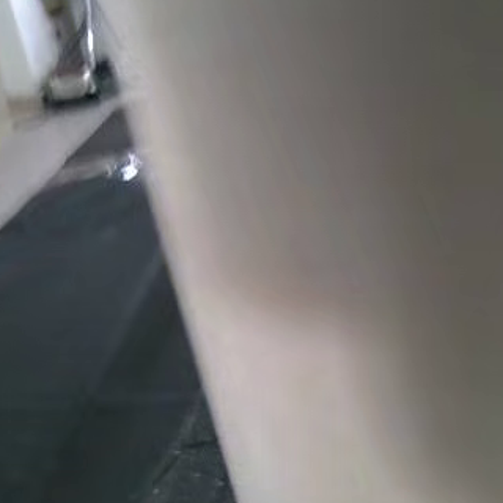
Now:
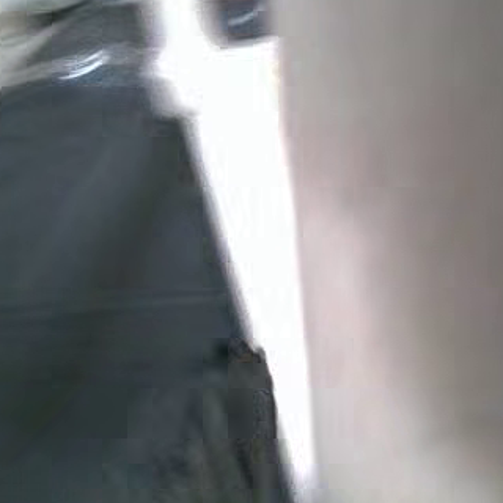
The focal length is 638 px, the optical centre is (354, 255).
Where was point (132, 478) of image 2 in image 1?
on the gripper
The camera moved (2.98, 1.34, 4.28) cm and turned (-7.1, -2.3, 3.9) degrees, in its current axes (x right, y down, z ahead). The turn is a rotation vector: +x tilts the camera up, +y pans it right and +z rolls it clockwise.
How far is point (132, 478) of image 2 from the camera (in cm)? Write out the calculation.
Same point in image 1: it moves with the camera, so can't triangulate
Estimated depth ~ 6.7 cm
